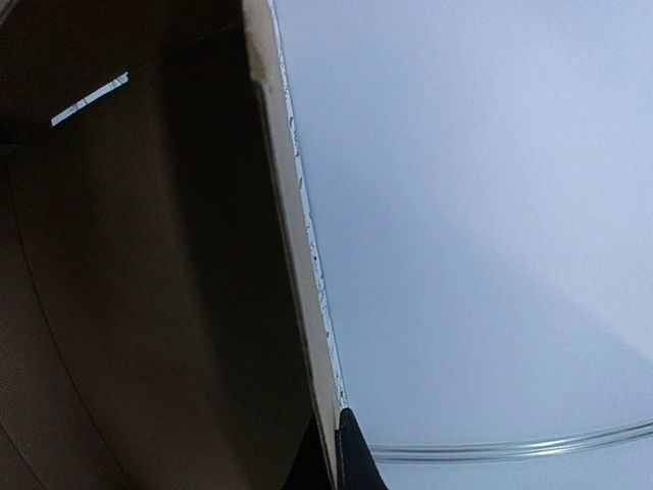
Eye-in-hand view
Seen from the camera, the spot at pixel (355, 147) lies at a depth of 56.1 cm.
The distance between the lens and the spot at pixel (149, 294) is 17.7 cm.
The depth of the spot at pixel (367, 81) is 52.6 cm.
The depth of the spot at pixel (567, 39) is 40.4 cm.
